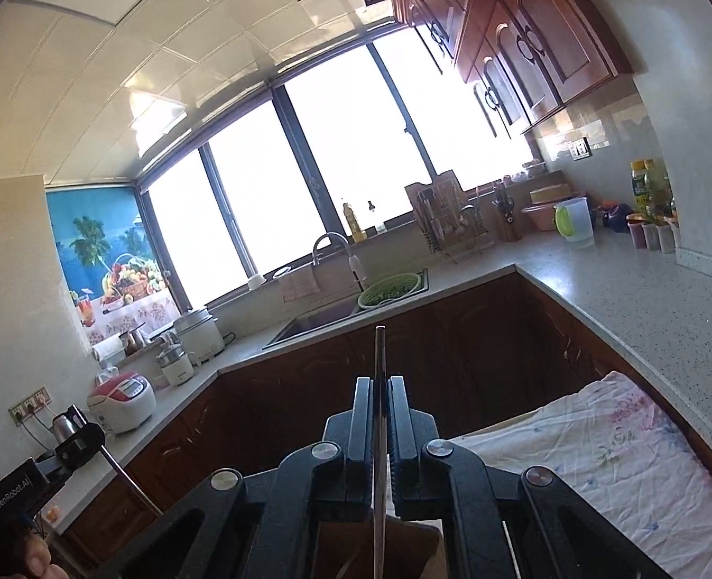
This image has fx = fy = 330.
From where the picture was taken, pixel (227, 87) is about 1.67 meters away.
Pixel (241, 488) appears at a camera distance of 0.06 meters.
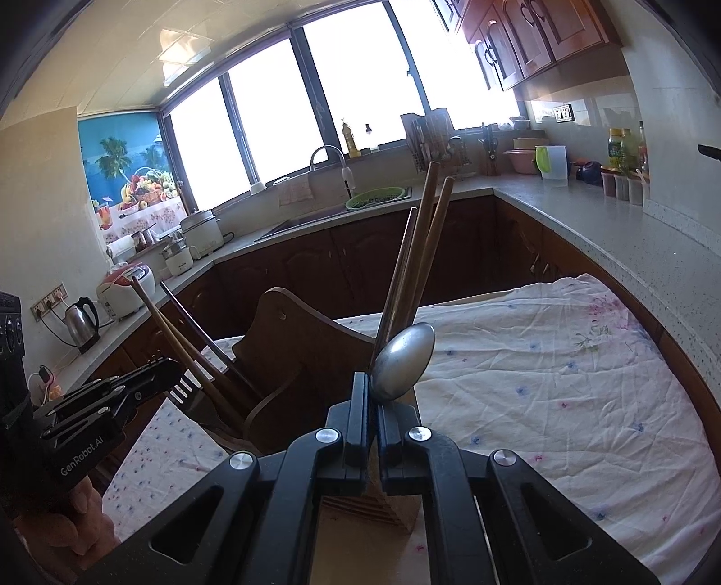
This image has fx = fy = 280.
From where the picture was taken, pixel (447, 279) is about 1.20 meters away.
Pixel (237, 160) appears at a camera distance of 1.73 meters.
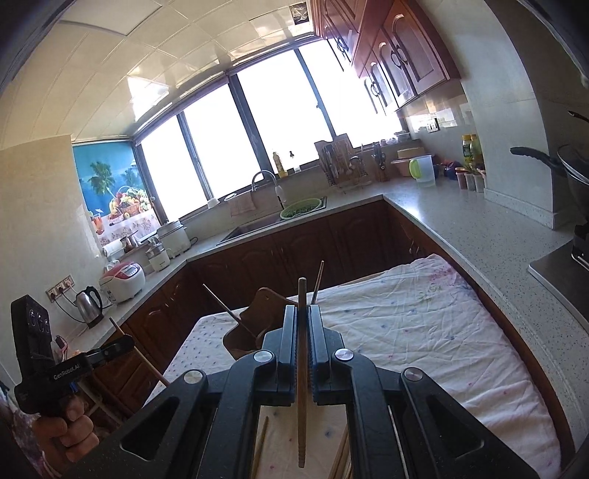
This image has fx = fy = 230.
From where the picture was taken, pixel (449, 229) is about 0.54 meters away.
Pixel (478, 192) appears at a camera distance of 0.70 meters.
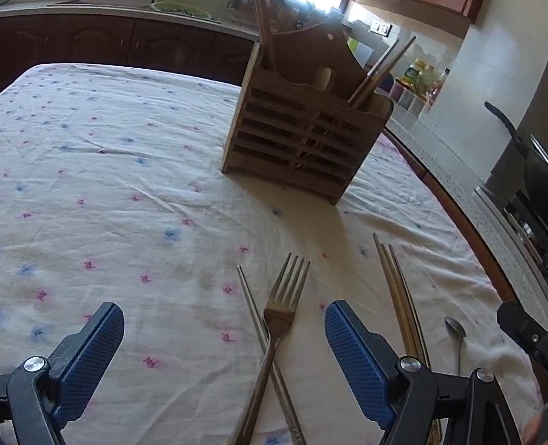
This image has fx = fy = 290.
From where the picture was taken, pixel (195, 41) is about 1.05 meters away.
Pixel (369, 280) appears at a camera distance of 0.27 meters.
